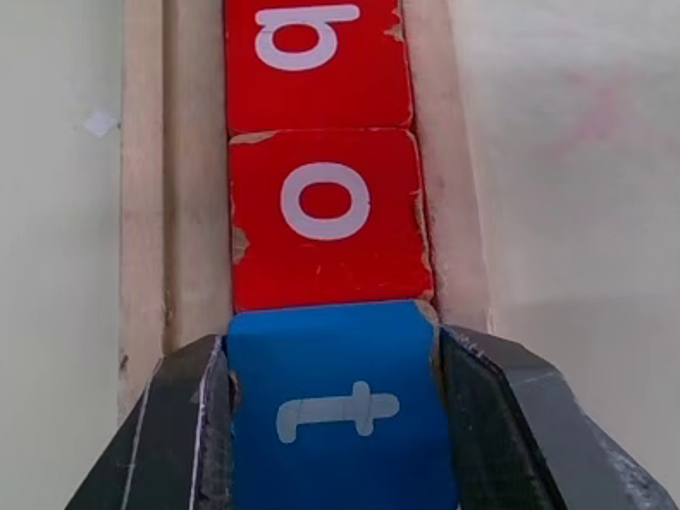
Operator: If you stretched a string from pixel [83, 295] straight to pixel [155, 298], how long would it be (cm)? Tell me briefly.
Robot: The distance separating pixel [83, 295] and pixel [155, 298] is roughly 1.3 centimeters.
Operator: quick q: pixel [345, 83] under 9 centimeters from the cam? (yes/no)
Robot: no
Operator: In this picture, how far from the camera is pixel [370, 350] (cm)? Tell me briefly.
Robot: Pixel [370, 350] sits 9.6 centimeters from the camera.
